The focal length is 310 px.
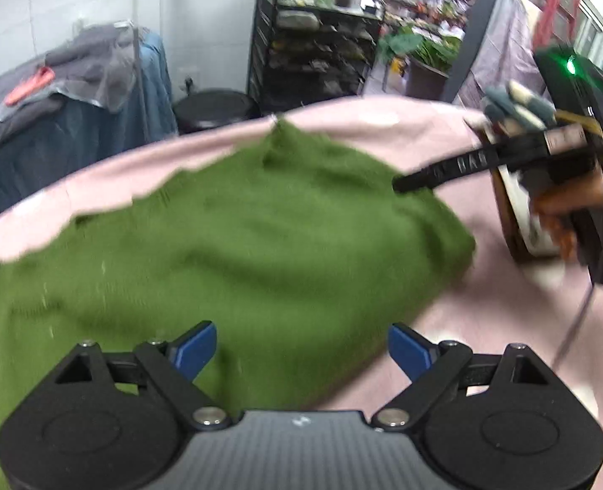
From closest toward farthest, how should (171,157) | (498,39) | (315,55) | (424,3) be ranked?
(171,157) < (315,55) < (498,39) < (424,3)

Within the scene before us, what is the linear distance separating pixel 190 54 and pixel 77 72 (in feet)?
2.329

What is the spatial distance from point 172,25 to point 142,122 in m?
0.612

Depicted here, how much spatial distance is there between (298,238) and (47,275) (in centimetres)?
23.6

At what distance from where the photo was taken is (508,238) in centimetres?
31.6

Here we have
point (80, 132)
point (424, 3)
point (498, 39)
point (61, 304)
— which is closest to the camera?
point (61, 304)

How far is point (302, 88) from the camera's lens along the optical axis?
2.964ft

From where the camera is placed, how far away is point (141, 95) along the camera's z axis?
639 mm

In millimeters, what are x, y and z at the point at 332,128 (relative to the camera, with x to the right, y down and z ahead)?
(42, -158, 403)

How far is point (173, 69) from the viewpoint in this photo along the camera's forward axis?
108.3 cm

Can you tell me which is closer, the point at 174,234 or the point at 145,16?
the point at 174,234

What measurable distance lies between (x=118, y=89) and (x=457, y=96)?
6.228 feet

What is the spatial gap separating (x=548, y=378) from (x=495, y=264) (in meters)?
0.279

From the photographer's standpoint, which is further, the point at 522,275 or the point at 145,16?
the point at 145,16

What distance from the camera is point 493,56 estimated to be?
131.0 cm

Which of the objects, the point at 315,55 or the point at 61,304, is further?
the point at 315,55

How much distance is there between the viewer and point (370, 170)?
31.5cm

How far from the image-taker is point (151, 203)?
0.971ft

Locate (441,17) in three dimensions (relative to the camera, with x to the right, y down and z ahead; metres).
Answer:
(1.703, -2.785, 2.772)

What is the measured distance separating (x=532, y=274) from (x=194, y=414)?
1.255ft

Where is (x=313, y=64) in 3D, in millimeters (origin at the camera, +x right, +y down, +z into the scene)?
(36, -549, 836)

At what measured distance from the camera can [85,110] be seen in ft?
1.727

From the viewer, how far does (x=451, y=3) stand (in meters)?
2.597
